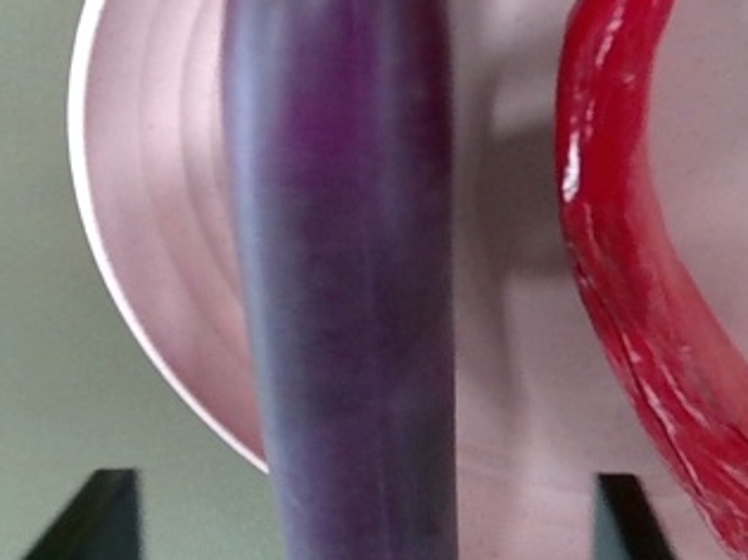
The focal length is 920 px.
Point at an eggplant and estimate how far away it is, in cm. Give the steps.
Location: (340, 290)
Endpoints: (240, 264), (451, 259)
Span in the image = √((451 - 240)² + (264 - 259)²) = 211 px
True span ≈ 3.4 cm
Depth = focal length × true span / span in the image = 920 × 3.4 / 211 = 14.8 cm
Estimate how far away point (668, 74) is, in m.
0.163
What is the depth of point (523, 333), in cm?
19.9
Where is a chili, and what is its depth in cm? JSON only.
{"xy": [670, 266], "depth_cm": 17.3}
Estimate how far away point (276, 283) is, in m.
0.142
